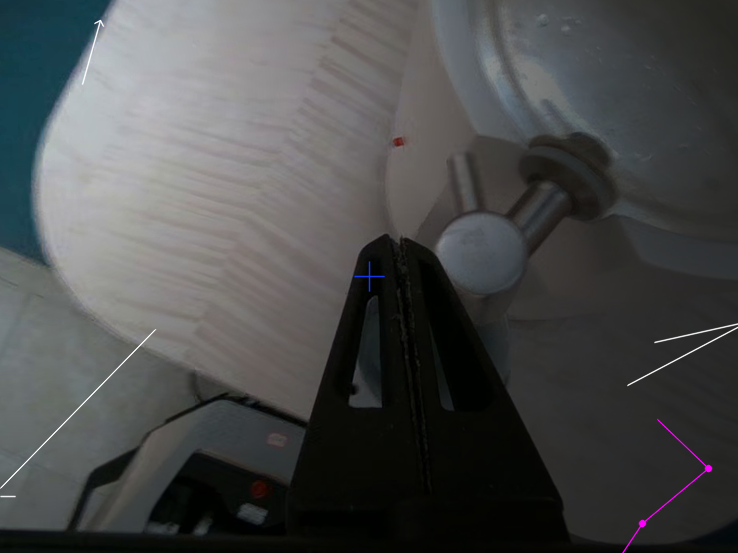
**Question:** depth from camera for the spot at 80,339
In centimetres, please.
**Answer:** 117.8 centimetres from the camera.

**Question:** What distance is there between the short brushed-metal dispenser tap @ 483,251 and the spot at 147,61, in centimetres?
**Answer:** About 40.9 centimetres apart.

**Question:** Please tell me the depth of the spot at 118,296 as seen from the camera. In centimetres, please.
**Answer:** It's 39.3 centimetres away.

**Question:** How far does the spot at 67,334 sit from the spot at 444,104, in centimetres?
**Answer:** 126.2 centimetres or so.

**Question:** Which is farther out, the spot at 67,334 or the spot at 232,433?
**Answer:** It's the spot at 67,334.

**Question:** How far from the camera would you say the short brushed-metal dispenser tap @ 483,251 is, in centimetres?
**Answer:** Maybe 12.9 centimetres.

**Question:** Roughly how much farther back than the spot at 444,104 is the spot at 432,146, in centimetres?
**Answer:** It's 3.8 centimetres farther away.

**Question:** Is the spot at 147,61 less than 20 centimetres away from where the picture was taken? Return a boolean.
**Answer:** False

